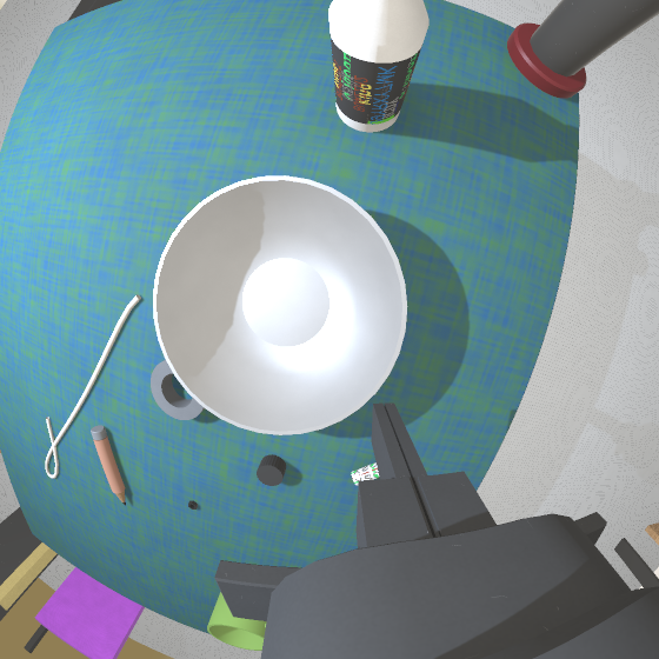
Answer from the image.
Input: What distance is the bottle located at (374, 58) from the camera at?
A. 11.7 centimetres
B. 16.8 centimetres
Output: A.
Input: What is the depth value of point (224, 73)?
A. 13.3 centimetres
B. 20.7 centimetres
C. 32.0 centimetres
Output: B.
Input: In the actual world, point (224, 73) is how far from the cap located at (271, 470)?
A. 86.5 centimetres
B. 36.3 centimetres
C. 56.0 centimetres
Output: B.
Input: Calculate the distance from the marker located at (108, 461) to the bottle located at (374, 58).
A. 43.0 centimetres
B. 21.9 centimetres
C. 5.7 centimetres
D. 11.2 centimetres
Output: A.
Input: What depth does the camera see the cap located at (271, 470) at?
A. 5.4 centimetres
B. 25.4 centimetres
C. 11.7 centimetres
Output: B.
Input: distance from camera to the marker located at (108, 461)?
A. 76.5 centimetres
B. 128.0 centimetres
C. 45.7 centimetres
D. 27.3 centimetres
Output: D.
